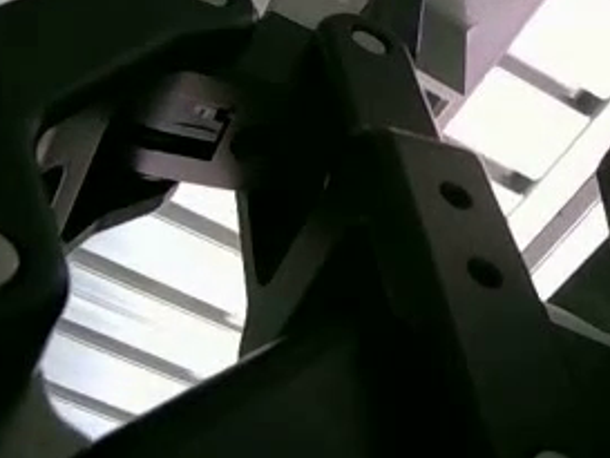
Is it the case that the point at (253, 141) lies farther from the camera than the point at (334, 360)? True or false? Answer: True.
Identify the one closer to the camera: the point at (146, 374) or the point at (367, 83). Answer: The point at (367, 83).
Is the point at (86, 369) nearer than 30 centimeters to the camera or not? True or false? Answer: False.
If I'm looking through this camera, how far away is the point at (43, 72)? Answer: 8.9 centimeters.
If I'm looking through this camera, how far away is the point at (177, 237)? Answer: 34.8 centimeters.
